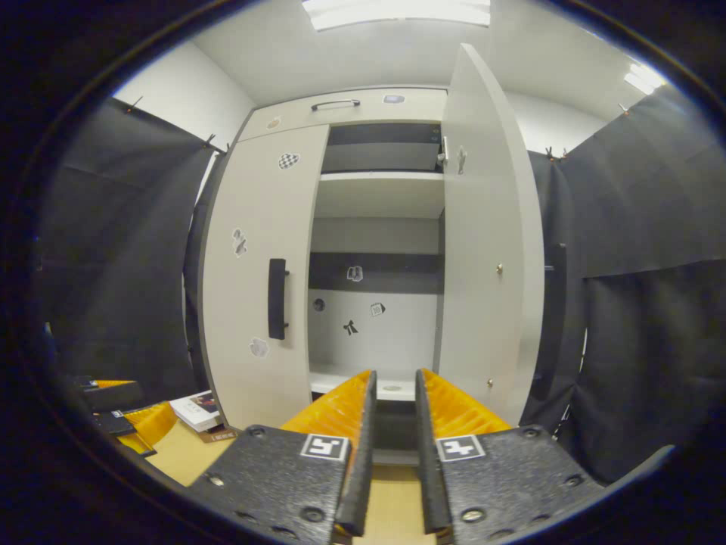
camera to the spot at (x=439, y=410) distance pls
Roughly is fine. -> Approx. 9 cm
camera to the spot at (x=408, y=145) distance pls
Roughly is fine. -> Approx. 50 cm
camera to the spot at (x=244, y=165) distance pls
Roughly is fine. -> Approx. 45 cm
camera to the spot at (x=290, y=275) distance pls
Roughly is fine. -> Approx. 41 cm
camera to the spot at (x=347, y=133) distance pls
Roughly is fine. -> Approx. 47 cm
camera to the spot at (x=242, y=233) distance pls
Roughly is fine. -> Approx. 43 cm
